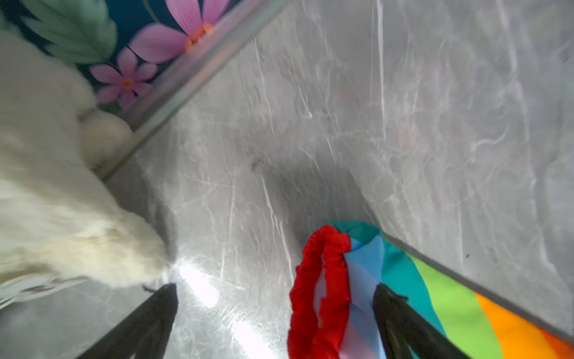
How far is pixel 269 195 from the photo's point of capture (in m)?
0.174

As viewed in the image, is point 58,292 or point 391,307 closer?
point 391,307

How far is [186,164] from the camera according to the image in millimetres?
173

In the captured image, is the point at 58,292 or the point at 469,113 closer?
the point at 58,292

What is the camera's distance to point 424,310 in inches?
6.55

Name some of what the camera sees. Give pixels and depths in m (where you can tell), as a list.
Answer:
- fluffy white plush toy (47,186): 0.100 m
- red gathered cuff (320,289)

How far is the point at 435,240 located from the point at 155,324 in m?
0.210

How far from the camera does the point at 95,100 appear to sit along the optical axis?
17.0cm

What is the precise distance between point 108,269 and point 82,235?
2.6cm

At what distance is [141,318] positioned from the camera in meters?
0.073

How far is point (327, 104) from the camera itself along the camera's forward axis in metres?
0.182

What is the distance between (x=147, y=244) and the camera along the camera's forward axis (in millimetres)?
145

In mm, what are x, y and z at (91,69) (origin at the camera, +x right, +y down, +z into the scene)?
(-159, -88, 170)

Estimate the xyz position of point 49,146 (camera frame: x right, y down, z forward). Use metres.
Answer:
(-0.127, -0.017, 0.111)

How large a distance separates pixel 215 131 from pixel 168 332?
0.135 metres

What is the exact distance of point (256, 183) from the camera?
17.4 cm

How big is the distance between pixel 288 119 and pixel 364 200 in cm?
9.5

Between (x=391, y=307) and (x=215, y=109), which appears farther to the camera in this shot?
(x=215, y=109)
